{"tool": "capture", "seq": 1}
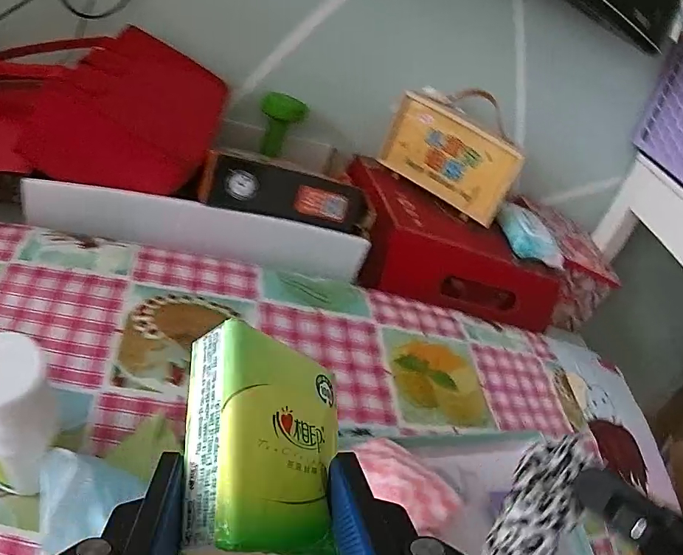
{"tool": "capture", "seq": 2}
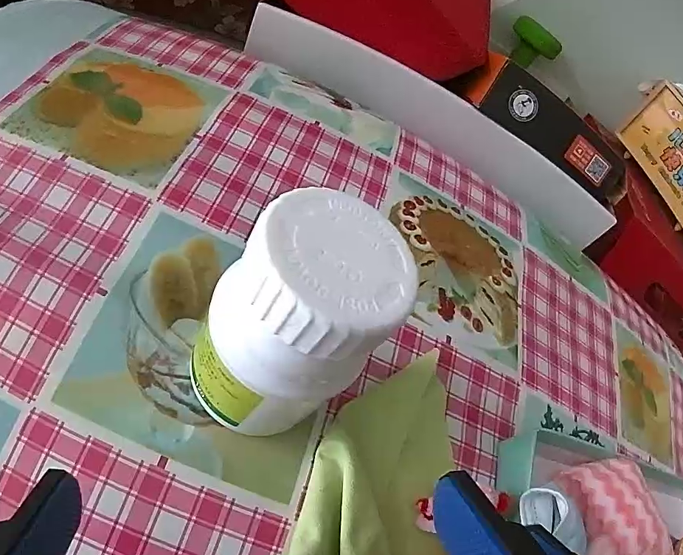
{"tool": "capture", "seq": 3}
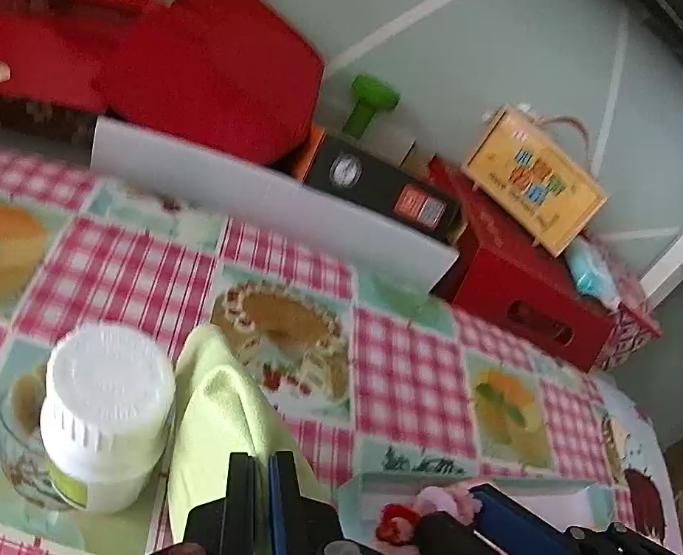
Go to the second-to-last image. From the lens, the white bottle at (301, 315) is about 11 cm away.
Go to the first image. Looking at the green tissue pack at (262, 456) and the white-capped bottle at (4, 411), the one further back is the white-capped bottle.
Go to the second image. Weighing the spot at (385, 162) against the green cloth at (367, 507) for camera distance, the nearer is the green cloth at (367, 507).
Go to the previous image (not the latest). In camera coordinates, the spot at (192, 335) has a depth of 20 cm.
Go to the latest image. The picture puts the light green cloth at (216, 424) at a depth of 12 cm.
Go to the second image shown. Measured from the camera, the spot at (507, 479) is 21 cm away.
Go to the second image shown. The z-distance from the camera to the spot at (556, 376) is 29 cm.
